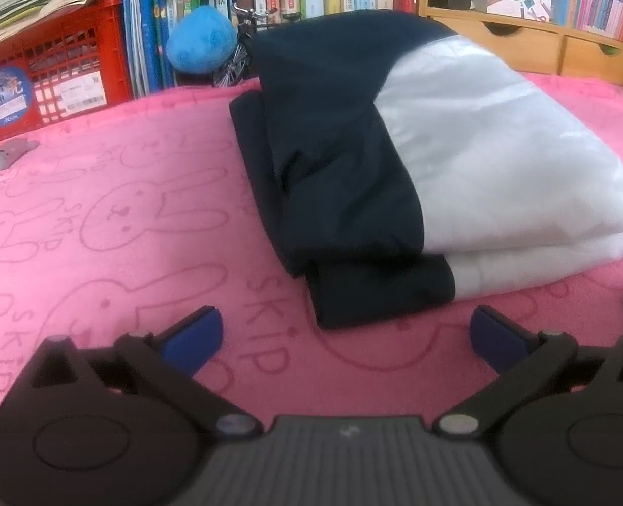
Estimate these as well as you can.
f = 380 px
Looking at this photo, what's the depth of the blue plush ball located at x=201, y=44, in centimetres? approx. 33.5 centimetres
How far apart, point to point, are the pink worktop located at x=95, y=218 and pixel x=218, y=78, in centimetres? approx. 24.1 centimetres
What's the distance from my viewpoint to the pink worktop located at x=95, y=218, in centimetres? approx. 22.1 centimetres
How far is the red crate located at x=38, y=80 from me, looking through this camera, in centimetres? approx. 33.1 centimetres
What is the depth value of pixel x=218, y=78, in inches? approx. 15.2 inches
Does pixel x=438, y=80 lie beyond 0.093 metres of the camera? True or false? true
